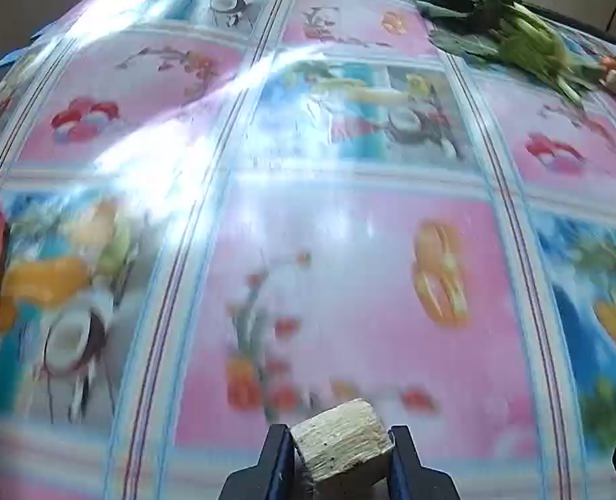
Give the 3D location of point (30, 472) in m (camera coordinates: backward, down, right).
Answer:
(-0.109, 0.074, -0.105)

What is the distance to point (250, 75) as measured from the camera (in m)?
0.26

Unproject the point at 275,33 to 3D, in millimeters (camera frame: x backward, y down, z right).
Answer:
(-298, -175, -28)

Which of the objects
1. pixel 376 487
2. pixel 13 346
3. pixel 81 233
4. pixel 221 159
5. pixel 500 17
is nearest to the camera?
pixel 376 487

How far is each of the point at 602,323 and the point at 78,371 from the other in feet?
0.72

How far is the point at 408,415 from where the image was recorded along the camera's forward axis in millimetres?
125

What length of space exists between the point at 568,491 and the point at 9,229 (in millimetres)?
286

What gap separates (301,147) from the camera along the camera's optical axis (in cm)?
21.3

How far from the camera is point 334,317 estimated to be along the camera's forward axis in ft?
0.49

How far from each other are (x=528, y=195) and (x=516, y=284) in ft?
0.21

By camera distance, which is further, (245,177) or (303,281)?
(245,177)

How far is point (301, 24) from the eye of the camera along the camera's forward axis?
0.31m

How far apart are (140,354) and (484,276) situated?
140 mm

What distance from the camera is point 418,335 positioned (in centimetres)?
14.4

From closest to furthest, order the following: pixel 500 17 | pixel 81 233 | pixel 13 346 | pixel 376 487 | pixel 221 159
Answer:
pixel 376 487, pixel 13 346, pixel 81 233, pixel 221 159, pixel 500 17

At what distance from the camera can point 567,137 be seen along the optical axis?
23.9 cm

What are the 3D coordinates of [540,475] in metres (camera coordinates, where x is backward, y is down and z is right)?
(-0.109, 0.074, 0.080)

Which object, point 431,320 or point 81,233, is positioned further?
point 81,233

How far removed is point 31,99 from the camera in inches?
8.91

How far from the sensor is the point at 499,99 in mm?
260

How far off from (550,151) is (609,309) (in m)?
0.12

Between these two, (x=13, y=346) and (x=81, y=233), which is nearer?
(x=13, y=346)

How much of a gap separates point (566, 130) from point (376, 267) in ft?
0.66
